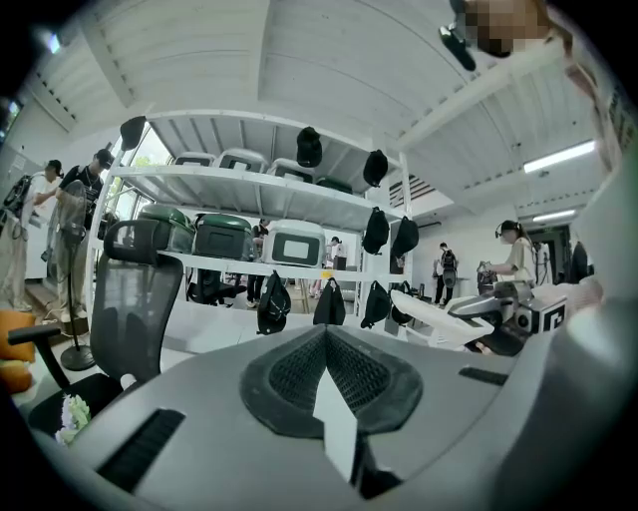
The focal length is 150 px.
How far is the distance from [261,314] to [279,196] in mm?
650

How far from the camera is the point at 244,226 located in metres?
0.739

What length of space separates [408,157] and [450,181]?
50.50 inches

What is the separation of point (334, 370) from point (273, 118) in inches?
43.03

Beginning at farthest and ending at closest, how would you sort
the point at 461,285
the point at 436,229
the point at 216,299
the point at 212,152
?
the point at 436,229 → the point at 461,285 → the point at 216,299 → the point at 212,152

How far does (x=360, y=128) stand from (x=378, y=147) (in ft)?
1.143

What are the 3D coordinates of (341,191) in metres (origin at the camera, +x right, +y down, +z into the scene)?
(0.135, -0.437, 0.986)

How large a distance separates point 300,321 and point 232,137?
55.29 inches

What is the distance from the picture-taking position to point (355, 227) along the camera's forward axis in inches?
53.42

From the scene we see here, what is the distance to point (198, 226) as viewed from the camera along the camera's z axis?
2.067 ft

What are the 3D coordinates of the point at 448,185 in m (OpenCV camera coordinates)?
(2.438, -1.343, 2.256)

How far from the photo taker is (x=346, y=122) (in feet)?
4.833

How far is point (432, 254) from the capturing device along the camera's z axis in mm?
3839

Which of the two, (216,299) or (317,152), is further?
(216,299)

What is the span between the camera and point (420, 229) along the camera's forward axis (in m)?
4.245

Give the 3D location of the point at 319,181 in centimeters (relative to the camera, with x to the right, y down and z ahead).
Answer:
(-1.5, -48.4, 93.4)

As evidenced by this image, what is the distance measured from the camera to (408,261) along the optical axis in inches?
36.20

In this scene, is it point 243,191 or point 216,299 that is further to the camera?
point 216,299

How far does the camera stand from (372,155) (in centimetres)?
81.7

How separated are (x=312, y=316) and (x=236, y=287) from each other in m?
0.891

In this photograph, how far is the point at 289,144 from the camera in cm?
88.7

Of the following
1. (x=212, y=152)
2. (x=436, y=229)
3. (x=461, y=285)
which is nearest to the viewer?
(x=212, y=152)

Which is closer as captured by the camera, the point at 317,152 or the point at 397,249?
the point at 317,152
